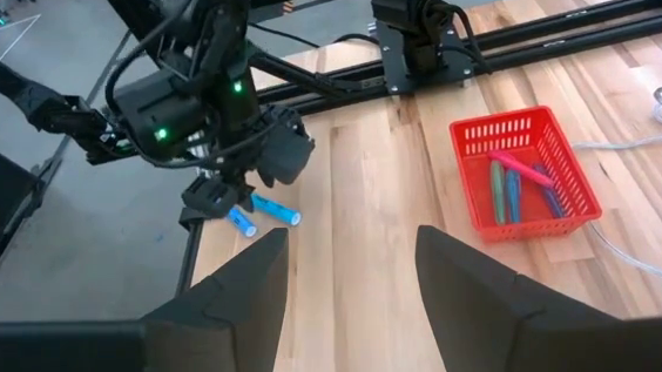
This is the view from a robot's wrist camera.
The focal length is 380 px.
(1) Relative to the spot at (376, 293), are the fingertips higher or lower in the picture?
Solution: Higher
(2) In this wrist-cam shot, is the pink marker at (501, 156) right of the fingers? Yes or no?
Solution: Yes
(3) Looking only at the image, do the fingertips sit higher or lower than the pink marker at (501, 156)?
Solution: Lower
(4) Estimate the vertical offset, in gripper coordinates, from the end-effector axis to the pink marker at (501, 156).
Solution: 8.4 centimetres down
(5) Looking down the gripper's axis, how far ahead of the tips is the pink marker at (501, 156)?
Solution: 35.0 centimetres
